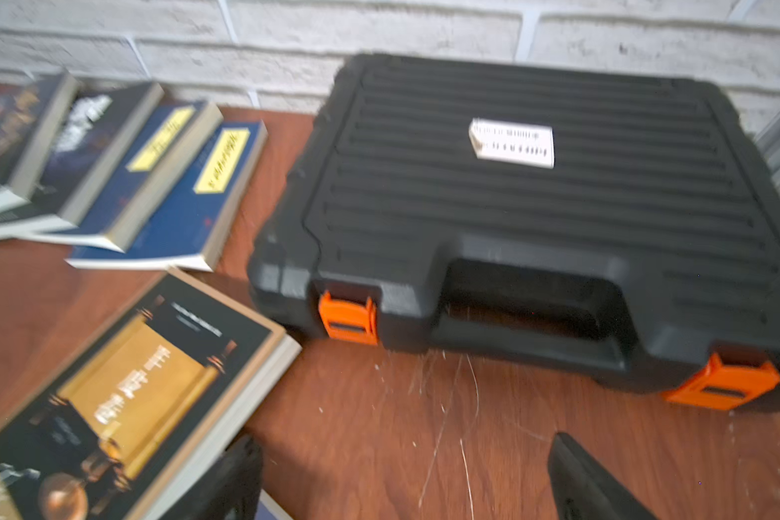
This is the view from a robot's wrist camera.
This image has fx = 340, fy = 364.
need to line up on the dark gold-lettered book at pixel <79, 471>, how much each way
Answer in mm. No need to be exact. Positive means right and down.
(-196, 100)
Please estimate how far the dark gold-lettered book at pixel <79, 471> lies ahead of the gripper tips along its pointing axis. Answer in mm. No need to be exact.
61
